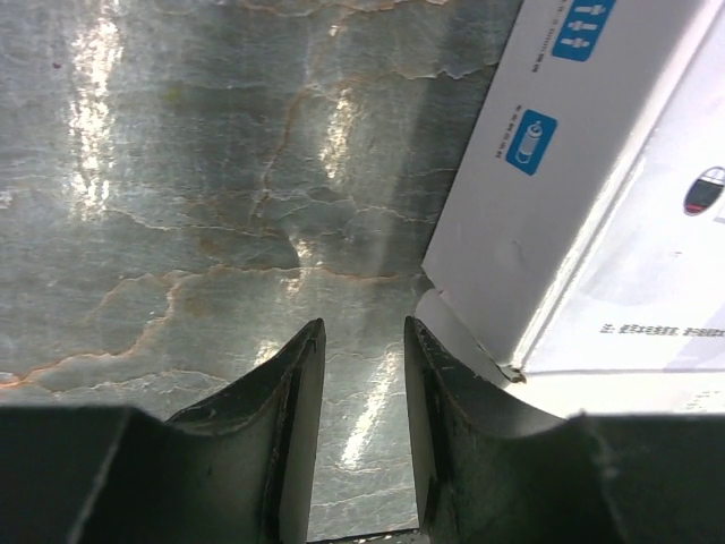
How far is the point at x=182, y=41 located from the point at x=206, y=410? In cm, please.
My estimate is 9.3 cm.

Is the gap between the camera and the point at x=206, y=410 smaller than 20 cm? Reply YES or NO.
YES.

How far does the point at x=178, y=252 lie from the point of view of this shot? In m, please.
Around 0.142 m.

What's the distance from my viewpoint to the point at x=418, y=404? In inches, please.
4.2 in or so.

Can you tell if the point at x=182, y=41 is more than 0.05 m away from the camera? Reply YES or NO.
YES.

